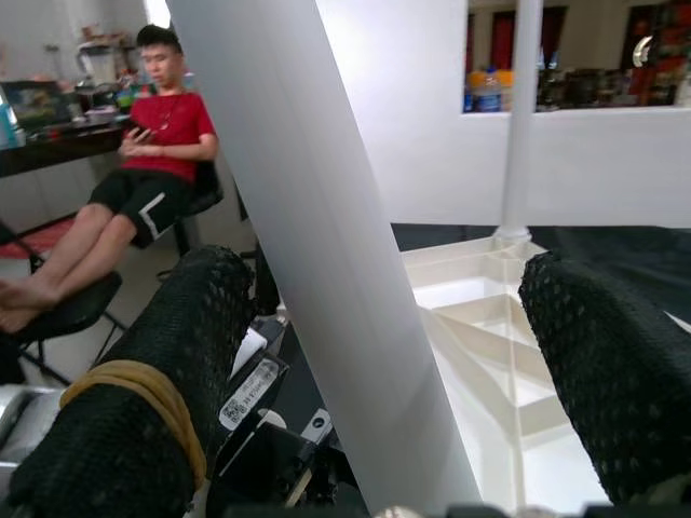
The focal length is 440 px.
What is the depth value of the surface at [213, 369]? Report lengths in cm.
7.5 cm
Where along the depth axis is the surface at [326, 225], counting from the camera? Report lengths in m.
0.076 m
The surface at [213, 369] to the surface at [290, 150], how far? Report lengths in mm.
41 mm
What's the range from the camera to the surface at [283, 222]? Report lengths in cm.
7.6 cm
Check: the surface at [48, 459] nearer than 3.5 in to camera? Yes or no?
yes
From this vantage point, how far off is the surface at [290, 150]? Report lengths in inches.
3.1 in
